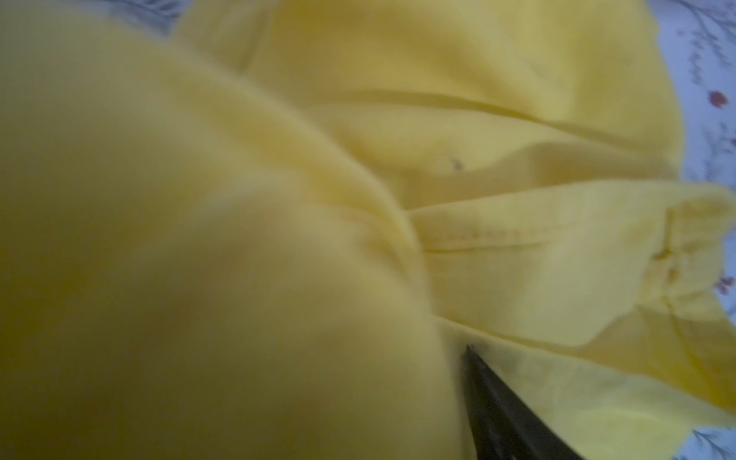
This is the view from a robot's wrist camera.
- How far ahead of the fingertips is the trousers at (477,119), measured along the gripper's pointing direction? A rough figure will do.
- 3 cm.
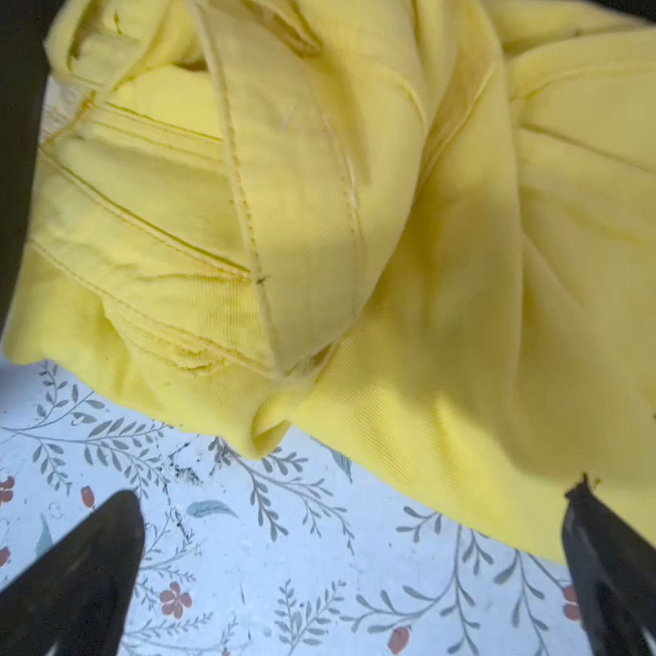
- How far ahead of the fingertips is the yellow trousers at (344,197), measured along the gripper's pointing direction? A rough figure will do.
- 6 cm.
